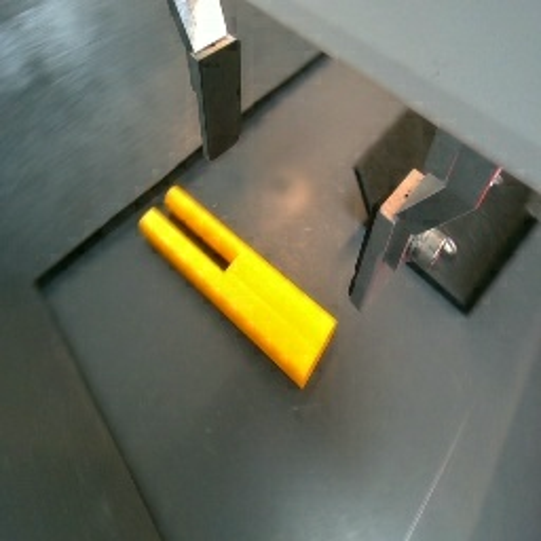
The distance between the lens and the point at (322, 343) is 20 centimetres.
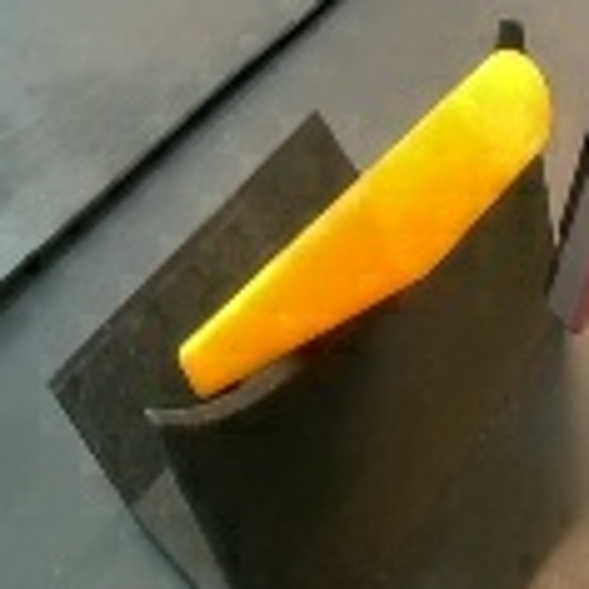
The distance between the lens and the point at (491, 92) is 13 centimetres.
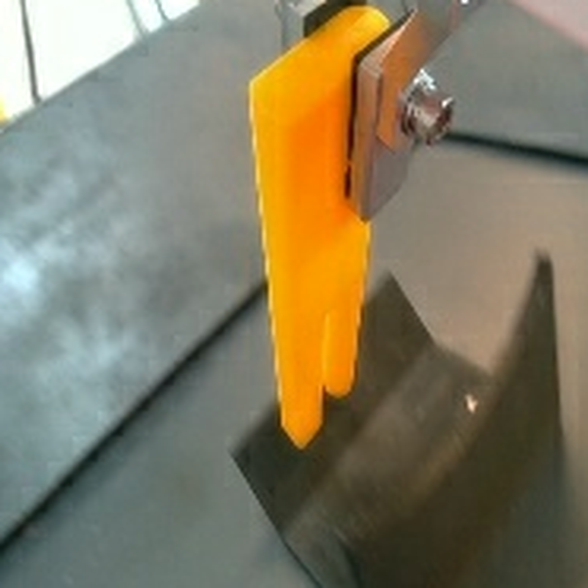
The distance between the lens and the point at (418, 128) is 12 centimetres.
